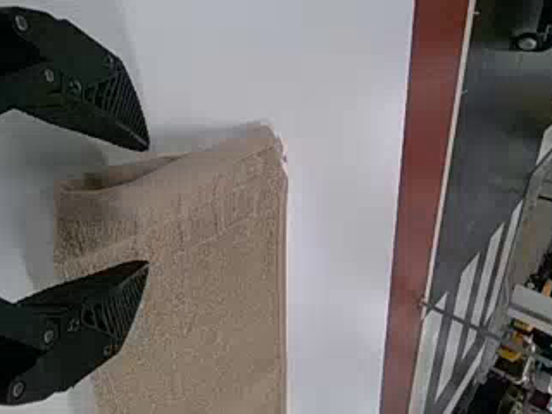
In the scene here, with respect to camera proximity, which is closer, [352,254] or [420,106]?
[352,254]

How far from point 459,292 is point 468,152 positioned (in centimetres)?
191.8

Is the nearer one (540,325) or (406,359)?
(406,359)

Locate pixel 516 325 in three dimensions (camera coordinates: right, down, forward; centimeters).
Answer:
(485.6, 238.8, 741.2)

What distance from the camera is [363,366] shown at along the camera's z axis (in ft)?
1.825

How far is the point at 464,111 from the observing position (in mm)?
2875

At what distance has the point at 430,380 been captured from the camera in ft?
14.723

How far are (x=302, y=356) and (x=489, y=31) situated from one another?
3.208 m

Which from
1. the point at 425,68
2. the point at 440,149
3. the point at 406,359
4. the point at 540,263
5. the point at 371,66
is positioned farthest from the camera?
the point at 540,263

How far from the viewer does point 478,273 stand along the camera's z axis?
471.0 cm

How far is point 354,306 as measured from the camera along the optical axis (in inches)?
18.81

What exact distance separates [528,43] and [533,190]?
11.097 ft

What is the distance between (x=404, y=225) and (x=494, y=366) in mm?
6917

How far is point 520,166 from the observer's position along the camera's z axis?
482.0 cm

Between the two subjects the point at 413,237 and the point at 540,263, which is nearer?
the point at 413,237

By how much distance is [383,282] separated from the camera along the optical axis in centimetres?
51.8

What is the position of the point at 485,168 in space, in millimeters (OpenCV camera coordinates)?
(2117, -392, 3723)

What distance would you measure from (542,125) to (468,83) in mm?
3332

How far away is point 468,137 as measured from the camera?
3.083 meters

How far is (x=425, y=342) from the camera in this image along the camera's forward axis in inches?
150.97

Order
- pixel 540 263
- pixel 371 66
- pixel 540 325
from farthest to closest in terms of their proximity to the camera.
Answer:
pixel 540 263 > pixel 540 325 > pixel 371 66

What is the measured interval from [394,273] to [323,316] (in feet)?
8.161

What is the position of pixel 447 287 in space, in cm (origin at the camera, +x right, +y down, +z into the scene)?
(180.9, 84.6, 389.9)
